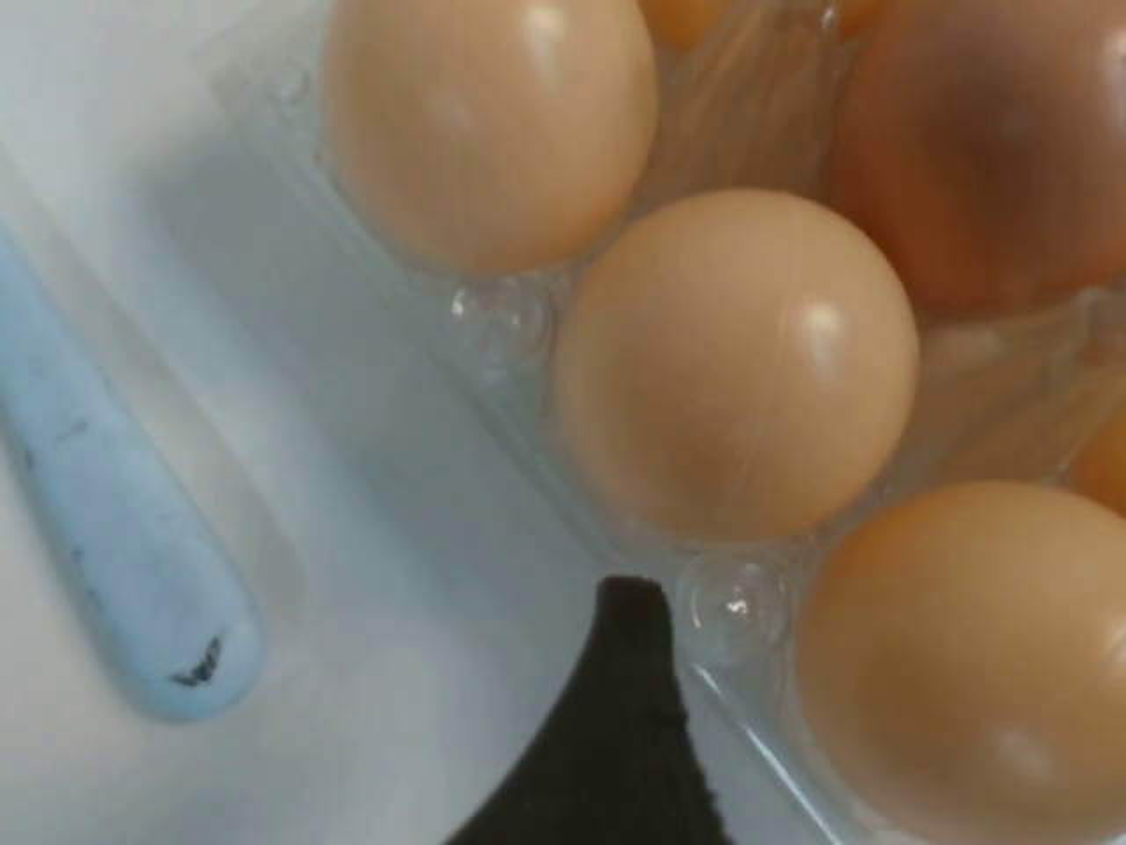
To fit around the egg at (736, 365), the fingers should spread 4.4 cm.
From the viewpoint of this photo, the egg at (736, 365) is 12.5 cm away.
